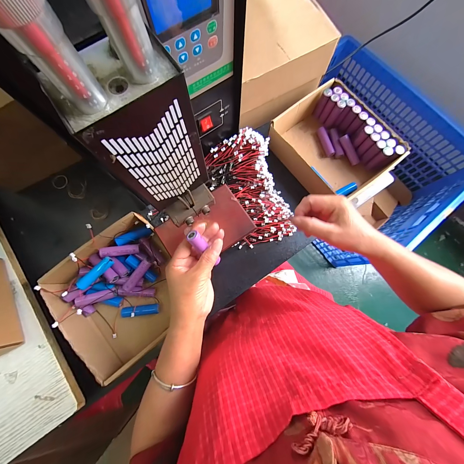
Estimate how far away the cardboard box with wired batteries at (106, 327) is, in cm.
38.8
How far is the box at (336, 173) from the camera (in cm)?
45.1
